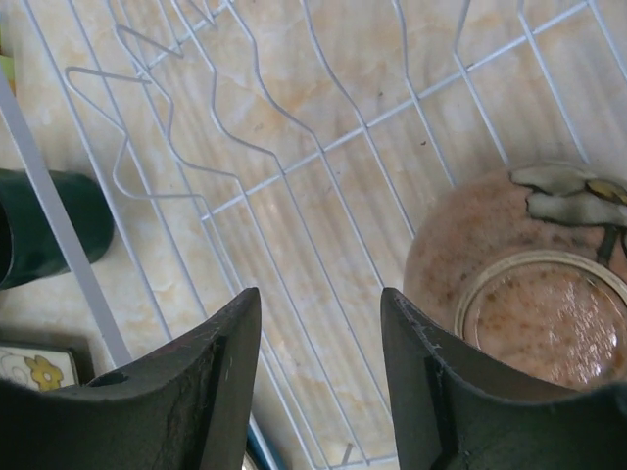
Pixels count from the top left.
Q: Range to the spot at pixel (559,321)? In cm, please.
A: ~15 cm.
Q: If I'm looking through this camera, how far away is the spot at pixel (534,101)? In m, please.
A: ~0.22 m.
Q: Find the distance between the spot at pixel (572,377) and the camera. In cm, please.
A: ~15 cm.
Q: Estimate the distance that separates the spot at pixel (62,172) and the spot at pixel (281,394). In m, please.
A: ~0.25 m.
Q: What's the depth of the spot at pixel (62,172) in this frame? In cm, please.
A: ~35 cm.
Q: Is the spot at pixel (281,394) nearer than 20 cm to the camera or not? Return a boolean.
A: False
